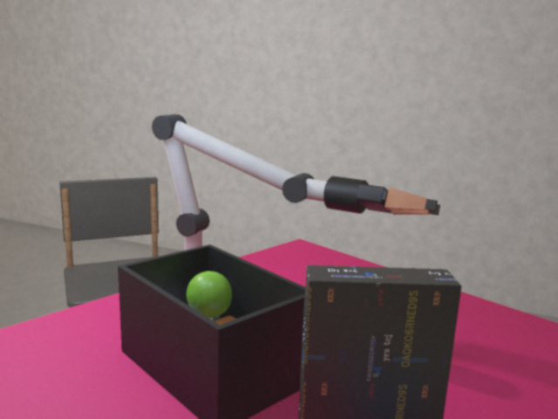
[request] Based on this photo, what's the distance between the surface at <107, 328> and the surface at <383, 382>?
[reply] My estimate is 610 millimeters.
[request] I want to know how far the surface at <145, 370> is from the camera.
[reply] About 902 millimeters.
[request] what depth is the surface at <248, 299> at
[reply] Estimated at 968 millimeters.
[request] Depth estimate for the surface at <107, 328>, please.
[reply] The camera is 1046 millimeters from the surface at <107, 328>.
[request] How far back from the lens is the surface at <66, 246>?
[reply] It's about 2300 millimeters away.
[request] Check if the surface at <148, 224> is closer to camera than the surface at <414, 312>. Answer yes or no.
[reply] No.
